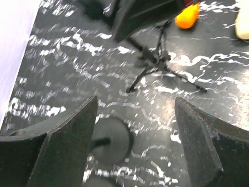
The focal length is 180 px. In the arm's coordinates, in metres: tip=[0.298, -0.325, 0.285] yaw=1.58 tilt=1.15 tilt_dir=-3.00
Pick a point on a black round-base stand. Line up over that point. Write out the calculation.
Black round-base stand: pixel (112, 136)
Going straight down, the gripper lands at: (170, 117)
Gap right in the picture ≈ -0.134 m
Gap up in the picture ≈ -0.043 m
Picture right, in the arm's axes = (cos(yaw), sin(yaw)) = (cos(1.58), sin(1.58)) = (-0.009, 1.000)
Picture up, in the arm's axes = (-sin(yaw), cos(yaw)) = (-1.000, -0.009)
Move = gap right · picture right + gap up · picture up = -0.134 · (-0.009, 1.000) + (-0.043) · (-1.000, -0.009) = (0.044, -0.134) m
New position = tip + move = (0.298, -0.325) + (0.044, -0.134) = (0.342, -0.459) m
Distance to move = √(0.044² + (-0.134)²) = 0.141 m
Lined up before moving (within 0.02 m)? 0.141 ≥ 0.02, so no
